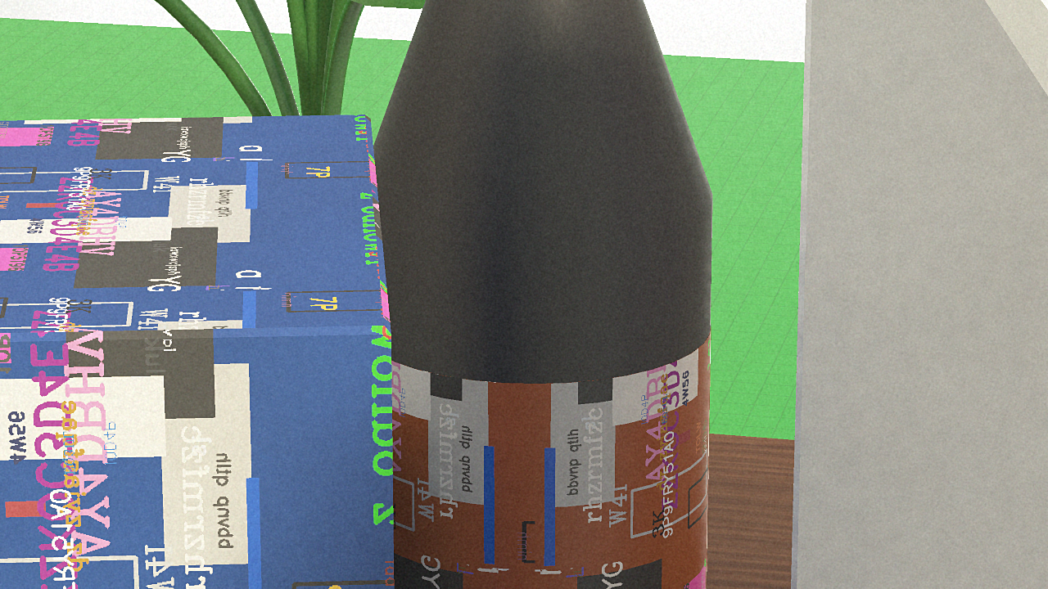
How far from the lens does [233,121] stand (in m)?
0.497

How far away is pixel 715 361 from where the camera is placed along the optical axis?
381.7cm

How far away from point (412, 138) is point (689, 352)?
0.059 m

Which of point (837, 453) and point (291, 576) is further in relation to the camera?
point (837, 453)

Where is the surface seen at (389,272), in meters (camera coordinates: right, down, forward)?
(-0.022, -0.004, 0.596)

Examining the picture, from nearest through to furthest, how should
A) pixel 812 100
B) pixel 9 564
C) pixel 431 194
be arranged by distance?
pixel 9 564
pixel 812 100
pixel 431 194

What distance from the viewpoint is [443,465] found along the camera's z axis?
598 mm

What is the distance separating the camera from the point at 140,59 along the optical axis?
5014 mm

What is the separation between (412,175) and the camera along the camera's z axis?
1.938 ft

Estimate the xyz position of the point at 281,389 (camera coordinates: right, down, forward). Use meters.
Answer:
(-0.028, 0.011, 0.415)

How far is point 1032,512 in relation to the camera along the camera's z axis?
1.619 feet

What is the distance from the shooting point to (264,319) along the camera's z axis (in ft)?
1.365

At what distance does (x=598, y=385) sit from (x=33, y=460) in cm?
18.8

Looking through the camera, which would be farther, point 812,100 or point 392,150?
point 392,150

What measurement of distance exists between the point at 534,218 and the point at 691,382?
0.044 metres

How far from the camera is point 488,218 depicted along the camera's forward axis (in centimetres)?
58.3

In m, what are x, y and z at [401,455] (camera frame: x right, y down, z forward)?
(-0.020, 0.027, 0.603)

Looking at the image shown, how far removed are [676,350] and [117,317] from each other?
0.644 feet

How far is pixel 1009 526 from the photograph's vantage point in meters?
0.494

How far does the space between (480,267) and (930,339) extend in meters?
0.117

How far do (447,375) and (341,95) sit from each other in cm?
20.2

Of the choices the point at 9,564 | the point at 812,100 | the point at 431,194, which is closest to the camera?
the point at 9,564
